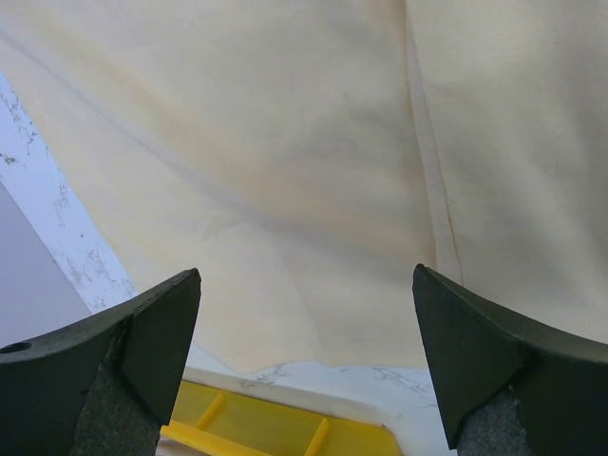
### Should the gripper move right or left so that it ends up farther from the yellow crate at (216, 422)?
right

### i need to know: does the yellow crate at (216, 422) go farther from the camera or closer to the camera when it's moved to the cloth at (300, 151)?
closer

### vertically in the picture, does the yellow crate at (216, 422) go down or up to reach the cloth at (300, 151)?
up

